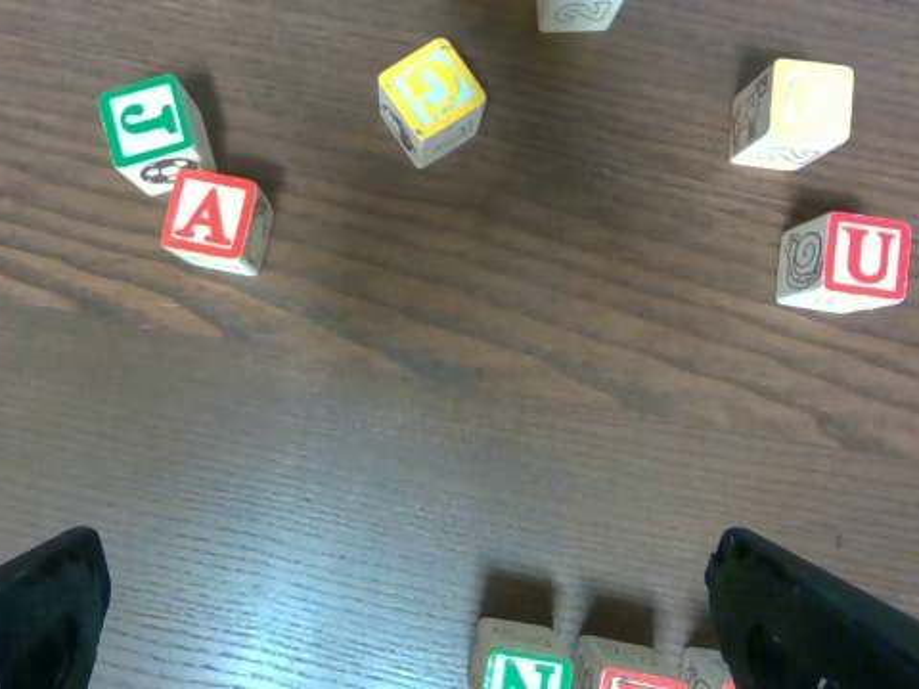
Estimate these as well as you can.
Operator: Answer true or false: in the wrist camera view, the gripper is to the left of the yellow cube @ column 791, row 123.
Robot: True.
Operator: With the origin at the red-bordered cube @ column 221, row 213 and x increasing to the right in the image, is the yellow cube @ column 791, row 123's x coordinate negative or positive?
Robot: Positive.
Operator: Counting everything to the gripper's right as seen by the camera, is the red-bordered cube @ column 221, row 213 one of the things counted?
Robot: No.
